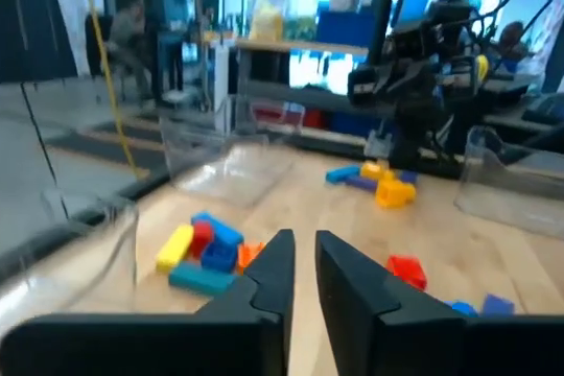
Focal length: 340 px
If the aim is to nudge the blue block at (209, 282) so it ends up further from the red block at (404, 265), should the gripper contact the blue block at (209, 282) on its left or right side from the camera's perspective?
Right
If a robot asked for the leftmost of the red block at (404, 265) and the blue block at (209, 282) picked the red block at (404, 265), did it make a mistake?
Yes
